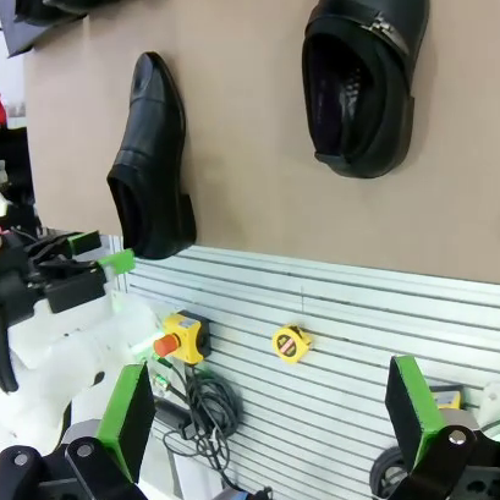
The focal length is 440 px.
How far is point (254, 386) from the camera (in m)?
0.803
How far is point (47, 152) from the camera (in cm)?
82.5
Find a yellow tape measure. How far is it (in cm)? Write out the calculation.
Pixel: (291, 341)
Endpoints: (278, 330), (302, 354)
Size in the image = √((302 - 278)² + (354 - 330)²) = 34 px
Physical size ≈ 5.5 cm
Distance = focal length · physical size / size in the image = 440 · 5.5 / 34 = 71.2 cm
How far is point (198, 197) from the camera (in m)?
0.582
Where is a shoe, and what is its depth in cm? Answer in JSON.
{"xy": [153, 207], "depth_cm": 52.7}
